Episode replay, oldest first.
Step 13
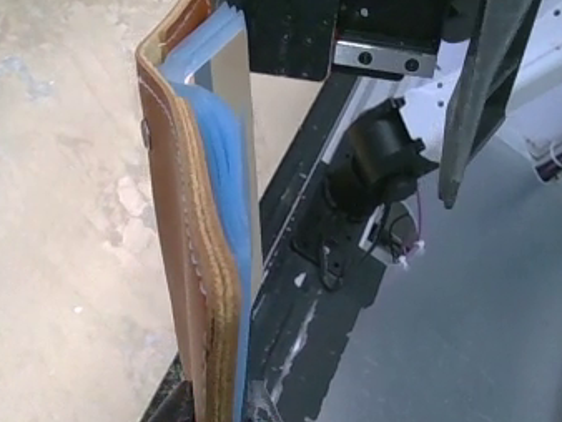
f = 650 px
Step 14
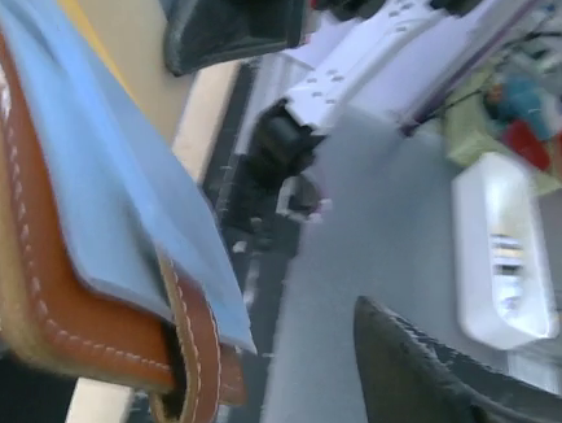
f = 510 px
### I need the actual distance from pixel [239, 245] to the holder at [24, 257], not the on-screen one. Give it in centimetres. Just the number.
61.5

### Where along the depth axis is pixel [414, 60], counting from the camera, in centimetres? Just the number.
89.4

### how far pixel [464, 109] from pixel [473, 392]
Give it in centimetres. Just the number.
100.5

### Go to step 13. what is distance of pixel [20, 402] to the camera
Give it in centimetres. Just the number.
50.6

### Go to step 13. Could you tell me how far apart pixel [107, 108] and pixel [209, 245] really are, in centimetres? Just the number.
61.4

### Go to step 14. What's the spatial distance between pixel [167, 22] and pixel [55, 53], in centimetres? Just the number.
8.3

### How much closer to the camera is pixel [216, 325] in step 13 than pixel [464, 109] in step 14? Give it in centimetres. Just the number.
92.0

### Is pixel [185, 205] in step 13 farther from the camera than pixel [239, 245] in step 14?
no

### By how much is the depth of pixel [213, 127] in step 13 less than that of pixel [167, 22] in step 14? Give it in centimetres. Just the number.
4.4

